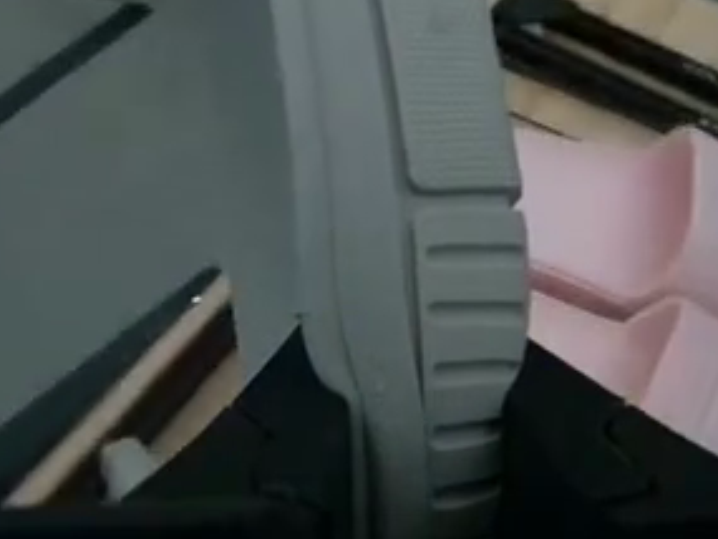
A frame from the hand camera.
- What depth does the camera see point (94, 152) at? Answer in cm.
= 169.6
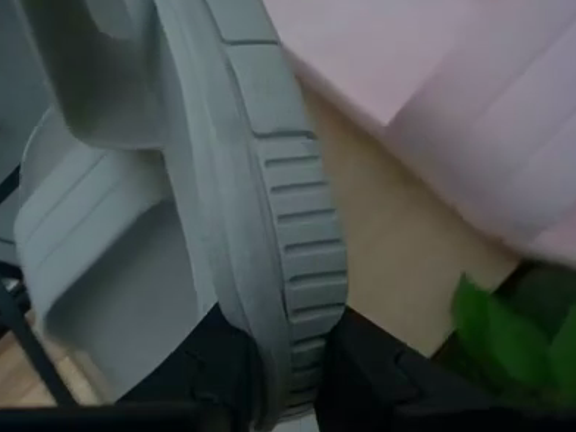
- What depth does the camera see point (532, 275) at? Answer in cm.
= 20.0
